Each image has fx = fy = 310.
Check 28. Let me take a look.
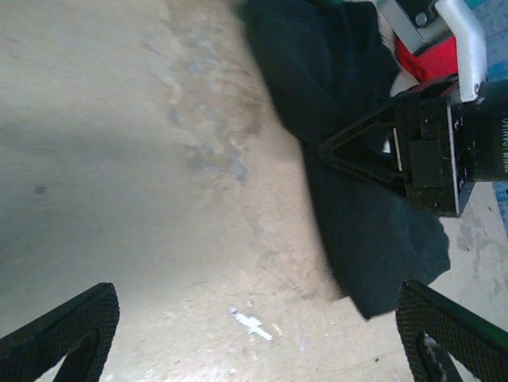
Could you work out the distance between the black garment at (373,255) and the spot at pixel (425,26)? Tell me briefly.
The distance is about 154 millimeters.
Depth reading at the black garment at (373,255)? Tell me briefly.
Around 235 millimeters.
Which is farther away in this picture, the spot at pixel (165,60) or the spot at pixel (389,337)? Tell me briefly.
The more distant is the spot at pixel (389,337).
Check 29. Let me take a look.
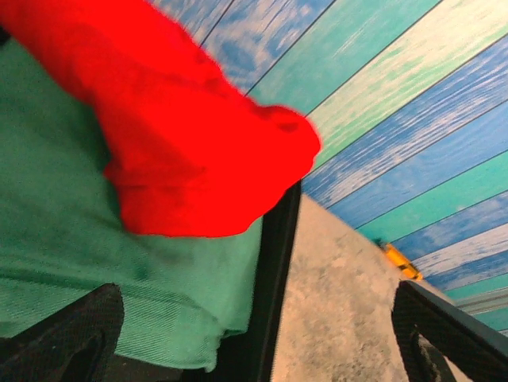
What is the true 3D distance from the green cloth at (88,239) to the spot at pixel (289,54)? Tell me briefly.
My estimate is 367 millimeters.
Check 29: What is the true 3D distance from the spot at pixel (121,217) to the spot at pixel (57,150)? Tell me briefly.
Around 56 millimeters.
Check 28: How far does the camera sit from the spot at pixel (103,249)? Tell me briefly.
About 153 millimeters from the camera.
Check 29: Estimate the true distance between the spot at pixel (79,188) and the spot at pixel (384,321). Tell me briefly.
Just about 567 millimeters.
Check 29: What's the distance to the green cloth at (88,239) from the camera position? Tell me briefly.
181 millimeters from the camera.
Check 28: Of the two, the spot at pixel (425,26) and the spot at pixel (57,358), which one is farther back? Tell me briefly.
the spot at pixel (425,26)
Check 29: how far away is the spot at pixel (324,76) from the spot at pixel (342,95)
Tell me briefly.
It comes to 43 millimeters.
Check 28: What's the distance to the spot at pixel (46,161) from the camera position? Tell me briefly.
147 millimeters or so.
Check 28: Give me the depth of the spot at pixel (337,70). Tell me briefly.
About 278 millimeters from the camera.
